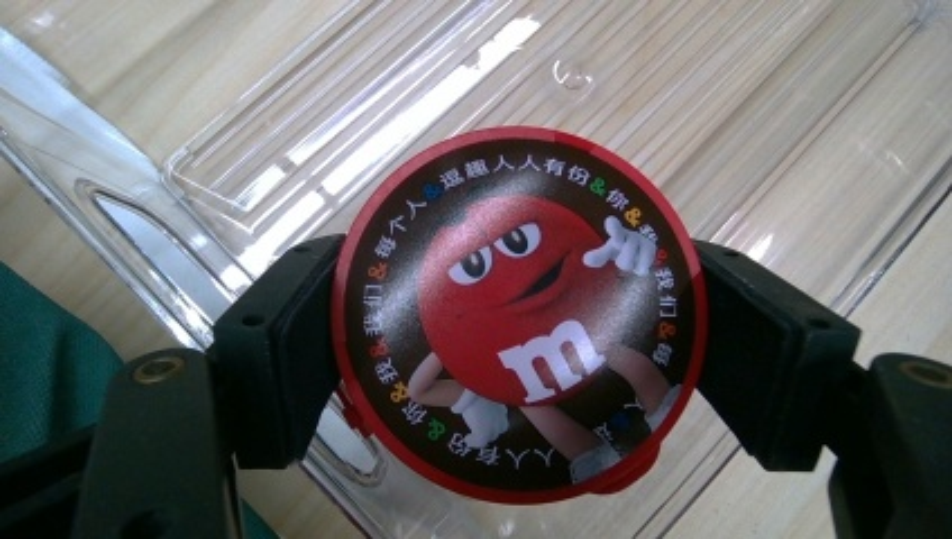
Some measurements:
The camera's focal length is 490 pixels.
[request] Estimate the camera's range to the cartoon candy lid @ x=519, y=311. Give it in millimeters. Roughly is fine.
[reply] 77
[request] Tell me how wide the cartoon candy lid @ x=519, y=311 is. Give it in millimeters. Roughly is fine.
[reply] 61
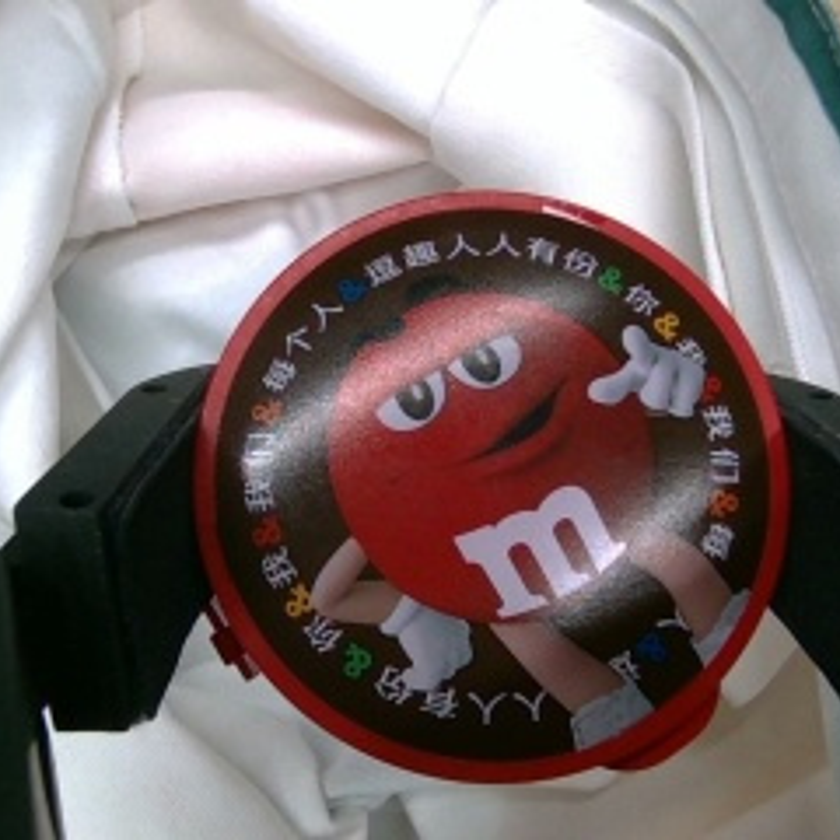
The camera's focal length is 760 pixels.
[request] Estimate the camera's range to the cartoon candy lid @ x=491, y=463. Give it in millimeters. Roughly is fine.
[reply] 82
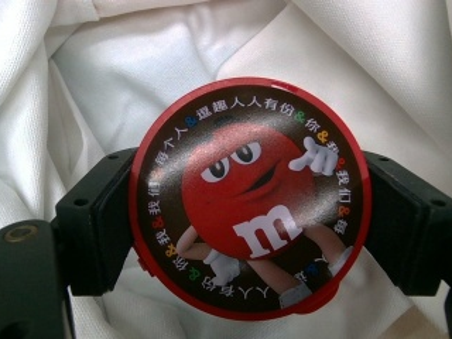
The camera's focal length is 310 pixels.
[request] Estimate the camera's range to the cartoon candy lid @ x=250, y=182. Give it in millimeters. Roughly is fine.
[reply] 74
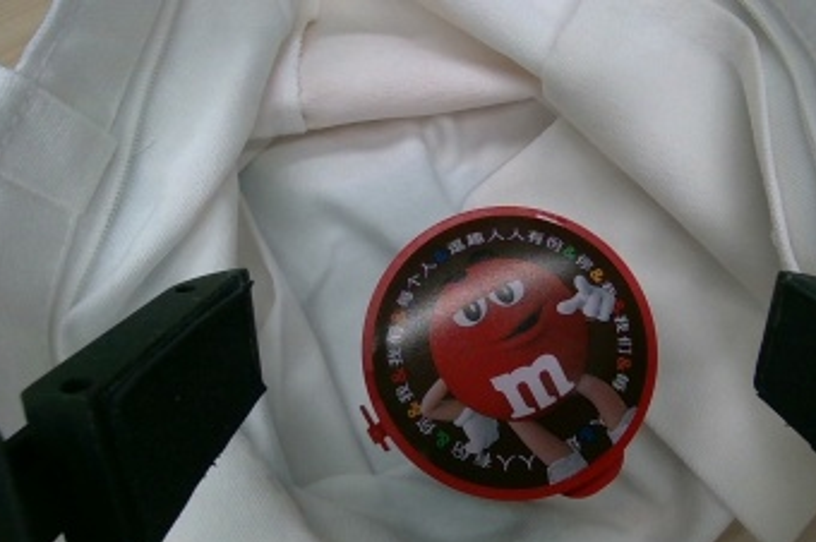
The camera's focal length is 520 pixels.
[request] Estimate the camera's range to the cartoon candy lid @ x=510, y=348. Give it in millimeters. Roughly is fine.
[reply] 109
